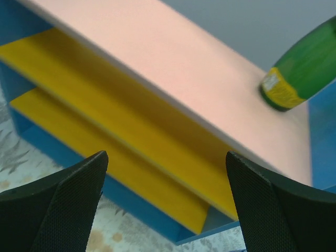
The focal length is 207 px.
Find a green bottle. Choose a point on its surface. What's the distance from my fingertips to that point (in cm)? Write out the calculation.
Where the fingertips would meet: pixel (166, 155), depth: about 14.9 cm
Green bottle: pixel (297, 73), depth: about 26.1 cm
Forward = object depth - fingertip depth = 26.1 - 14.9 = 11.2 cm
Right of the fingertips: about 16.6 cm
Down from the fingertips: about -8.9 cm
Total distance = sqrt(forward^2 + right^2 + down^2) = sqrt(11.2^2 + 16.6^2 + (-8.9)^2) = 21.9 cm
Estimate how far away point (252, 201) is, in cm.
10.1
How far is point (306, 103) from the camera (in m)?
0.36
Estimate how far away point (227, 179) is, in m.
0.36
